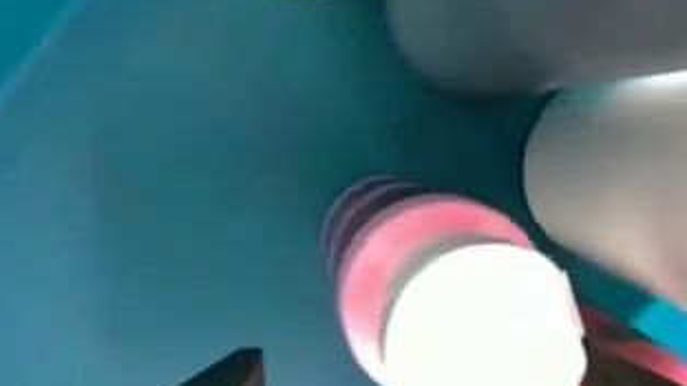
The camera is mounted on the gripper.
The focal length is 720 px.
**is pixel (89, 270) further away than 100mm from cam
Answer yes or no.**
yes

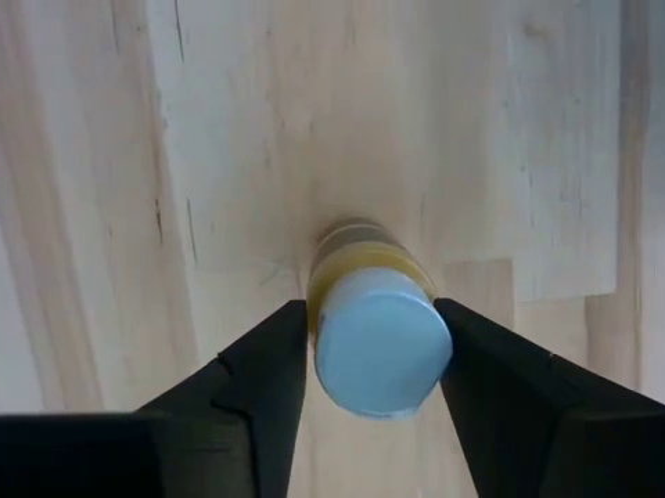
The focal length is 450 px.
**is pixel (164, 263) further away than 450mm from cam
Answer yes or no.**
no

